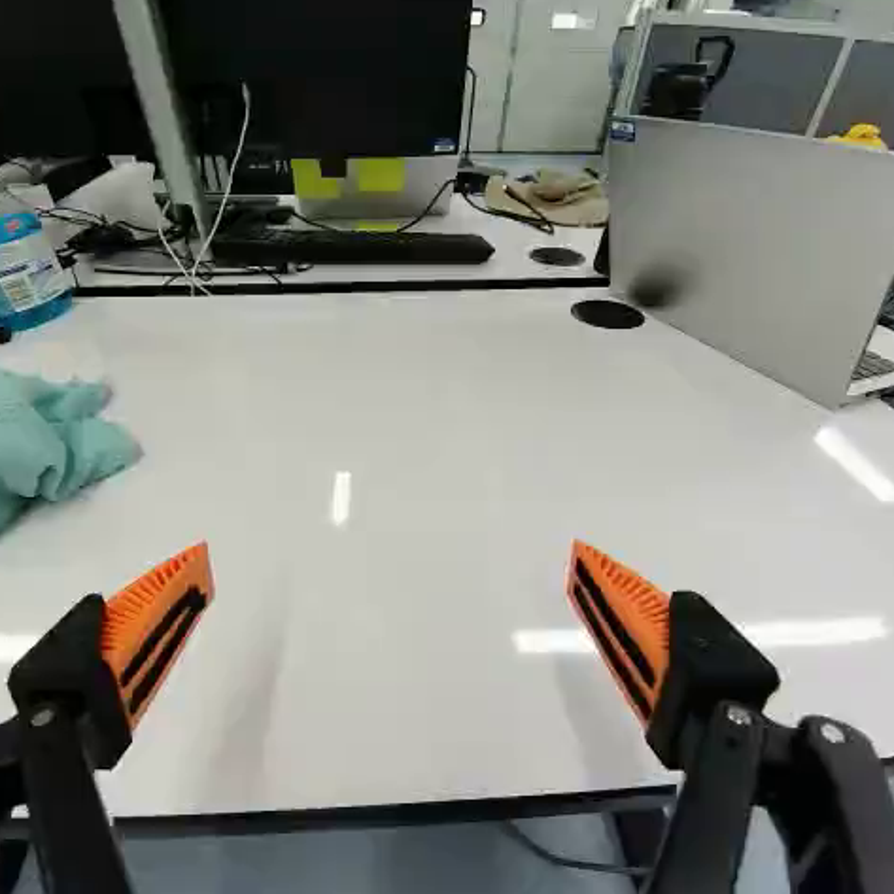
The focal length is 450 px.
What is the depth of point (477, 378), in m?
0.45
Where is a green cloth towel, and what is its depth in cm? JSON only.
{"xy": [2, 441], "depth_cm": 28.4}
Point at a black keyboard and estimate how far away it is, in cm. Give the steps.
Position in the image: (273, 246)
Endpoints: (212, 248), (490, 245)
Size in the image = √((490 − 212)² + (248 − 245)²) = 278 px
True size ≈ 42.8 cm
Depth = focal length × true size ÷ size in the image = 450 × 42.8 ÷ 278 = 69.3 cm
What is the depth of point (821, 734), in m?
0.10
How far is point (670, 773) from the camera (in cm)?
18.7
